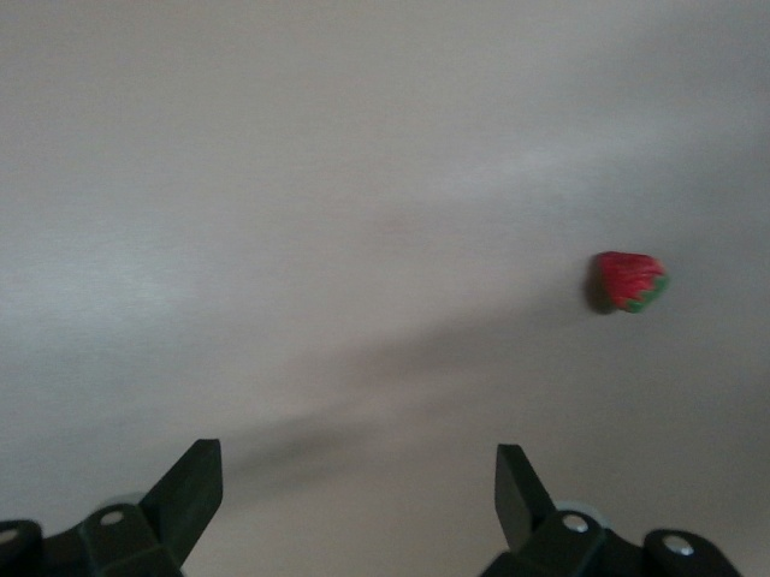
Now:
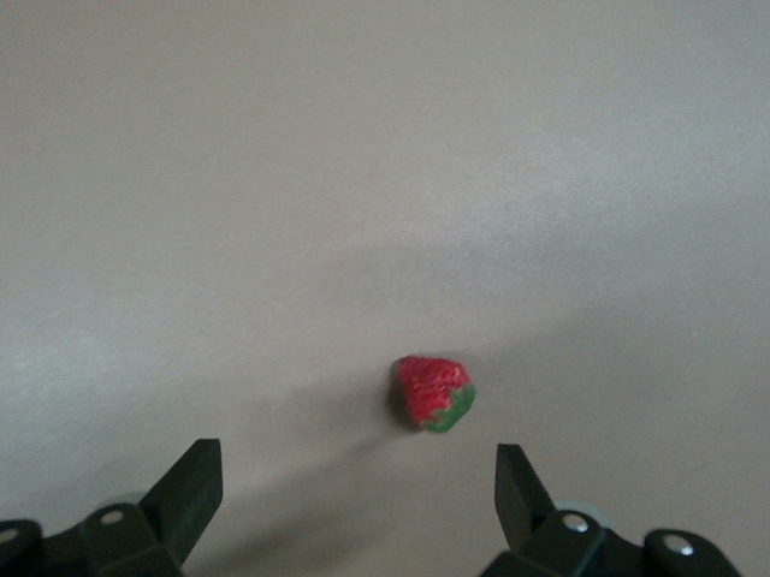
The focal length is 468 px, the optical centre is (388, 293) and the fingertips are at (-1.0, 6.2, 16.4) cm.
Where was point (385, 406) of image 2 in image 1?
[585, 290]
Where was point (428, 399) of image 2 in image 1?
[634, 282]
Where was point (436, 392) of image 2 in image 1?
[639, 277]
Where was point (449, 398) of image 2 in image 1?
[651, 282]
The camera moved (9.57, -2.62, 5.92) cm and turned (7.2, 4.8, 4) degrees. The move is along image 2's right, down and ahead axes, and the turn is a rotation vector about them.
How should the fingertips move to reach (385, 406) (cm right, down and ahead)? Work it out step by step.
Match in image 1: (585, 290)
Lens distortion: small
Without the rotation = (585, 290) rotated by (-7.2, -4.8, -4) degrees = (543, 336)
Parallax in x = 543 - 385 = 158 px
Pixels from centre = 543 - 388 = 155 px
Depth = (focal length * move right - pixels from centre * move ahead) / parallax = (468 * 9.57 - 155 * 5.92) / 158 = (4478.76 - 917.6) / 158 = 3561.16 / 158 = 22.5 cm
Right of the camera = (x - centre x) * depth / focal length = (385 - 388) * 22.5 / 468 = -0.1 cm
Down from the camera = (y - centre y) * depth / focal length = (406 - 293) * 22.5 / 468 = 5.4 cm
Offset = (right, down, depth) - fingertips = (-0.1, 5.4, 22.5) - (-1.0, 6.2, 16.4) = (0.9, -0.8, 6.1) cm
Would the fingertips close on that exact spot? no
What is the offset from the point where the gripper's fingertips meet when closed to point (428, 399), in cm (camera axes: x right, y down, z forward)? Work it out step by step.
Match in image 1: (634, 282)
Lens distortion: small
Without the rotation = (634, 282) rotated by (-7.2, -4.8, -4) degrees = (587, 325)
Parallax in x = 587 - 428 = 159 px
Pixels from centre = 587 - 388 = 199 px
Depth = (focal length * move right - pixels from centre * move ahead) / parallax = (468 * 9.57 - 199 * 5.92) / 159 = (4478.76 - 1178.08) / 159 = 3300.68 / 159 = 20.8 cm
Right of the camera = (x - centre x) * depth / focal length = (428 - 388) * 20.8 / 468 = 1.8 cm
Down from the camera = (y - centre y) * depth / focal length = (399 - 293) * 20.8 / 468 = 4.7 cm
Offset = (right, down, depth) - fingertips = (1.8, 4.7, 20.8) - (-1.0, 6.2, 16.4) = (2.8, -1.5, 4.4) cm
Would the fingertips close on that exact spot? no
